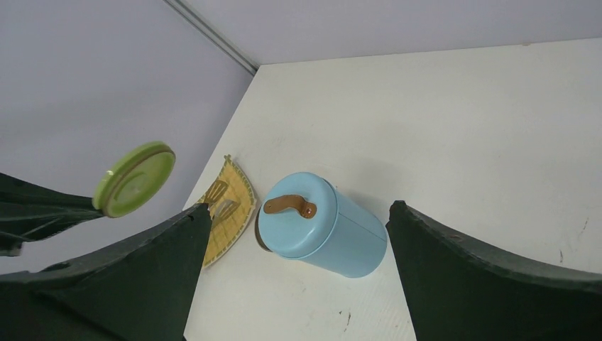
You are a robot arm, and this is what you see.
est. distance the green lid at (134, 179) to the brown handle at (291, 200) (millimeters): 194
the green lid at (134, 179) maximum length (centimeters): 10
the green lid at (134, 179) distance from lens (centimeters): 37
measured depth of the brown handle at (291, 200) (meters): 0.35
